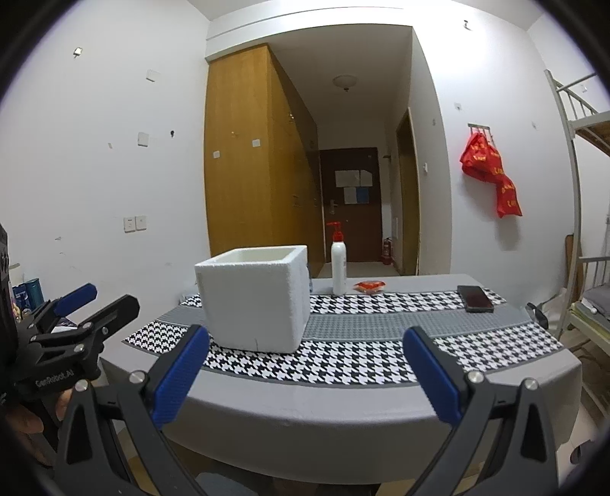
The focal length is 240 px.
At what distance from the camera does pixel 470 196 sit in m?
1.26

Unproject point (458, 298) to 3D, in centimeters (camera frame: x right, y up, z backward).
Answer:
(40.8, -10.5, -52.4)

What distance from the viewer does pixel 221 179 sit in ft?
5.64

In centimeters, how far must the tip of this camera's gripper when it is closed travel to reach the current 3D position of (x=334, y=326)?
36.3

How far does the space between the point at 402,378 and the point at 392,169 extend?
11.856ft

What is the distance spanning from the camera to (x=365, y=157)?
12.369 feet

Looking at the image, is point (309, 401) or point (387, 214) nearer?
point (309, 401)

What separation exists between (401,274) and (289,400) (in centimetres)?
312.8

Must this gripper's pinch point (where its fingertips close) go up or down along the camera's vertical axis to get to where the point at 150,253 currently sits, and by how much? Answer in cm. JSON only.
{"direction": "up", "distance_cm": 7.5}

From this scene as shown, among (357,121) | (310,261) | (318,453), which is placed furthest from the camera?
(357,121)

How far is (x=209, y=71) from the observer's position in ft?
4.97

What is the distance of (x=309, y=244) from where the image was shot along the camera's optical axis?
304.4 centimetres

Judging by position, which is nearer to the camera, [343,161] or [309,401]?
[309,401]

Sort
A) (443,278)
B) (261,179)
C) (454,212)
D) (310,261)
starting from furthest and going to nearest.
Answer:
(310,261) → (261,179) → (454,212) → (443,278)

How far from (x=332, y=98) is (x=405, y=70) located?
132.4 centimetres

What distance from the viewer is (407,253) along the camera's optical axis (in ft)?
9.54

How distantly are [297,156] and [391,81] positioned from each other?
1550 mm

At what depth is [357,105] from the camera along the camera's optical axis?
2.95m

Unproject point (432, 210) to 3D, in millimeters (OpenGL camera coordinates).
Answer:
(1066, 411, -1729)

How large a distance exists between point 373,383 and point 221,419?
22.2 cm

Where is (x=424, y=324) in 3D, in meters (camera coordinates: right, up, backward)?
(0.247, -0.135, -0.427)

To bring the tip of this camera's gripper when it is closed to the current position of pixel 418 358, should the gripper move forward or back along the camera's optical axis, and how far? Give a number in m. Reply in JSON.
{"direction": "back", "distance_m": 0.039}

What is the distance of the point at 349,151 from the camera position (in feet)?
12.49

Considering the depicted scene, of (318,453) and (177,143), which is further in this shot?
(177,143)

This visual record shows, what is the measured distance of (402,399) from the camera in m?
0.25

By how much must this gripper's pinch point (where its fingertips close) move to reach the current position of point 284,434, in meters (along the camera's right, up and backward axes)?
(-0.028, -0.188, -0.109)

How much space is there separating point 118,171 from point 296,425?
1.41 metres
